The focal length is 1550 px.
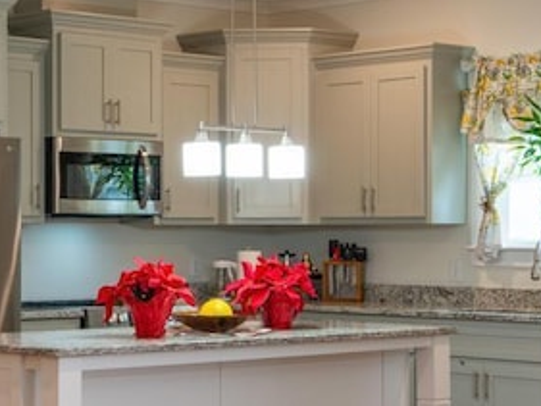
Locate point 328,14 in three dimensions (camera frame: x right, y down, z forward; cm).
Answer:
(32, -105, 872)

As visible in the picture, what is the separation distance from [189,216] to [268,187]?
17.8 inches

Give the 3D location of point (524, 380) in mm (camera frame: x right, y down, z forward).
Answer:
(1150, 804, 7085)

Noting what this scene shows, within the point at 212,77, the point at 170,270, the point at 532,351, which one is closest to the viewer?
the point at 170,270

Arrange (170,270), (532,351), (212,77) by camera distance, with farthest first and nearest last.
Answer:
(212,77) > (532,351) > (170,270)

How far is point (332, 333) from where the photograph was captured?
229 inches

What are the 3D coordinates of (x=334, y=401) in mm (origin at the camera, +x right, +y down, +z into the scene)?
(250, 780, 6091)

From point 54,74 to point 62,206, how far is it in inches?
25.5

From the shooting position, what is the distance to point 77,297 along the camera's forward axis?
809 centimetres

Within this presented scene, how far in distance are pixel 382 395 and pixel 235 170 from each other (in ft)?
4.16

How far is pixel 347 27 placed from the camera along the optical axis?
28.2ft

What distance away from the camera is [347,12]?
862 centimetres

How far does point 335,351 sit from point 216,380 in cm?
51

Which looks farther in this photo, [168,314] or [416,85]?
[416,85]

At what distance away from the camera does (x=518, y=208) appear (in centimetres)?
791

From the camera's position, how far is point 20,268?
687 centimetres

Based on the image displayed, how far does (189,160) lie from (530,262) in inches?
111

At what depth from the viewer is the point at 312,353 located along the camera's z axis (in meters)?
5.80

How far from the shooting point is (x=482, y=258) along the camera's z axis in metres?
7.94

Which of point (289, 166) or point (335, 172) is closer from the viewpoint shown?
point (289, 166)

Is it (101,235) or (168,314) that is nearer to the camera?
(168,314)

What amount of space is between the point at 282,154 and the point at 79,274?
271 cm

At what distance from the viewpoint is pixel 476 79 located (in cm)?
793
